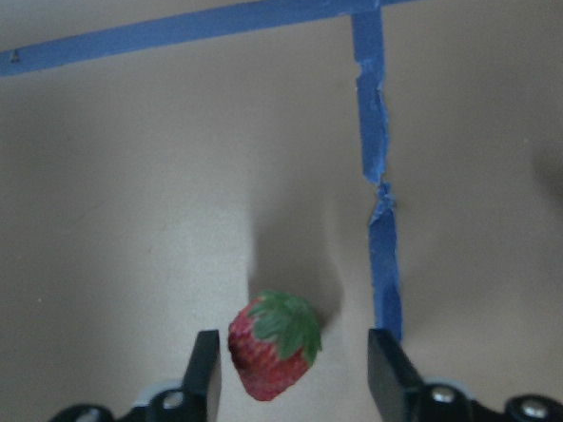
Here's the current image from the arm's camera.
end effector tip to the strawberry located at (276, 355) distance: 0.8 inches.
